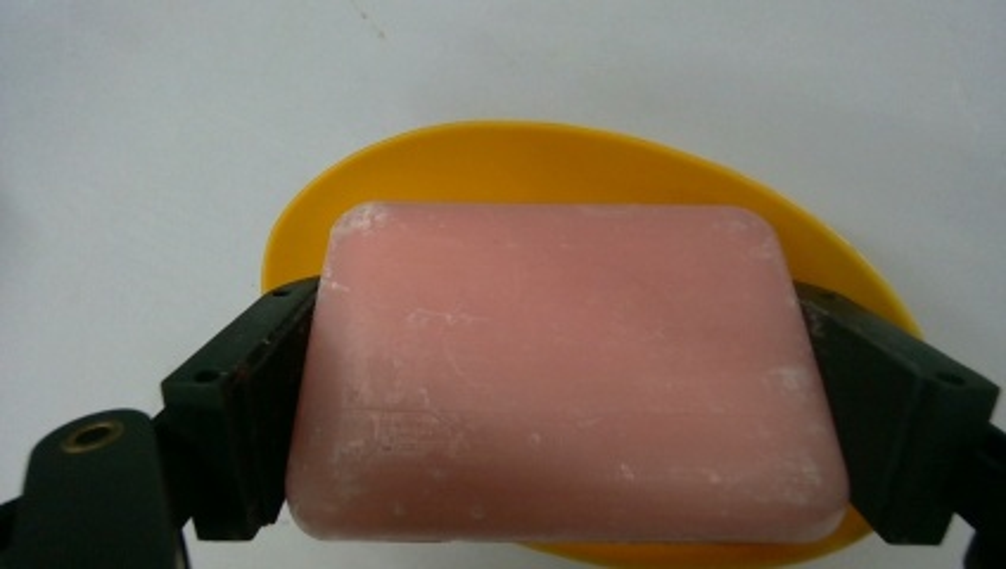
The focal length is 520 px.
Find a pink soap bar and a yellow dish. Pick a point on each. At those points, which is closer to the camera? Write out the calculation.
Pink soap bar: pixel (563, 392), depth ≈ 7.1 cm
Yellow dish: pixel (504, 162), depth ≈ 11.3 cm
Compare the depths: 7.1 < 11.3
Answer: pink soap bar
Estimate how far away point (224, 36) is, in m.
0.219
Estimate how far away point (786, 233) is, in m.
0.085
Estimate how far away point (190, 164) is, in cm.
20.6
